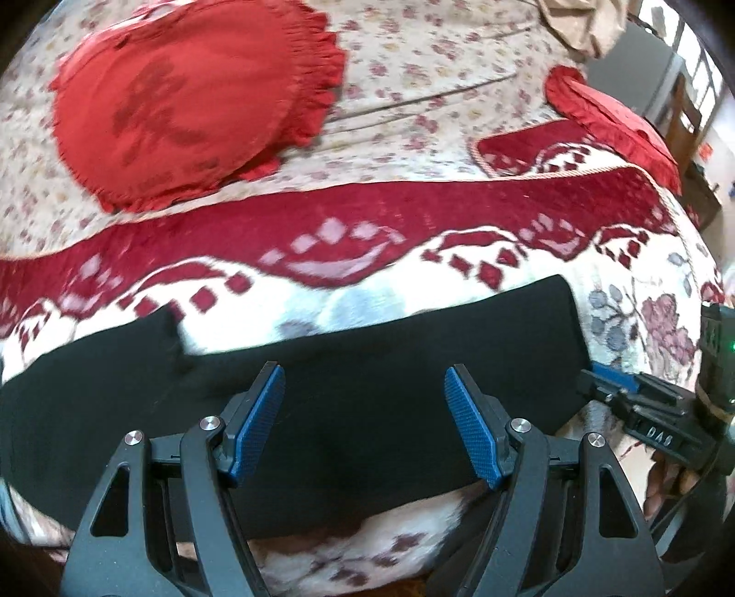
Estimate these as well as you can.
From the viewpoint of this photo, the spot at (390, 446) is 14 centimeters away.
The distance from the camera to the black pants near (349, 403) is 15 centimeters.
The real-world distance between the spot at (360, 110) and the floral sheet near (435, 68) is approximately 17 centimeters.
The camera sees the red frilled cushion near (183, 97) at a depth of 20 centimeters.
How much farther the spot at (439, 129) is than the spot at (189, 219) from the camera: 18 centimeters.
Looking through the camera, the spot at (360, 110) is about 36 centimeters away.
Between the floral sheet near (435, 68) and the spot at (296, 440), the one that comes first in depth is the spot at (296, 440).
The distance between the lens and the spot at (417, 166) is 39 centimeters.
